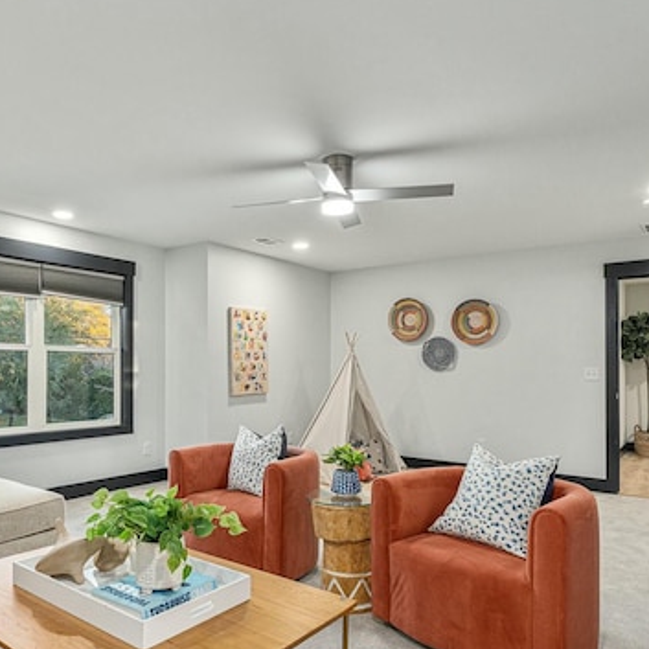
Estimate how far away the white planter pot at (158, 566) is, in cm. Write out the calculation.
Edges: (130, 566), (184, 566)
Actual size ~ 16.5 cm
Apparent size = 184 - 130 = 54 px
Focal length ~ 590 px
Depth = focal length * actual size / apparent size = 590 * 16.5 / 54 = 180.3 cm
